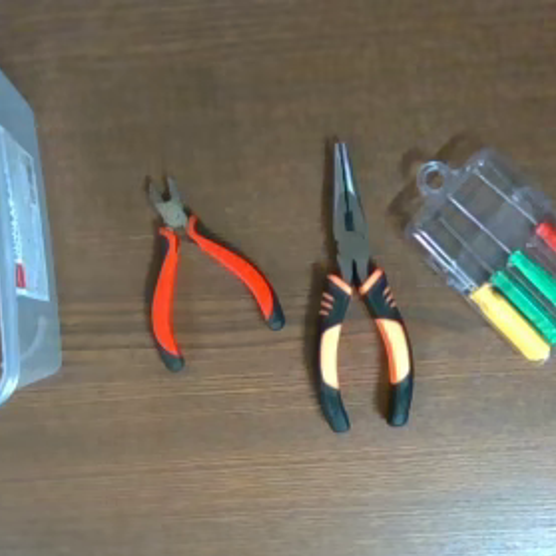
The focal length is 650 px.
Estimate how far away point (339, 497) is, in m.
0.392
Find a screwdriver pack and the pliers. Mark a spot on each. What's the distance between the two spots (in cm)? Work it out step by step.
Screwdriver pack: pixel (503, 248), depth ≈ 38.0 cm
Pliers: pixel (180, 226), depth ≈ 38.0 cm
Difference across the image ≈ 19.0 cm
Depth difference = 38.0 - 38.0 = 0.0 cm
Straight-line distance = √(difference across the image² + depth difference²) = √(19.0² + 0.0²) = 19.0 cm
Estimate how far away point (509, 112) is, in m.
0.386
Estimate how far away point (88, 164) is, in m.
0.385
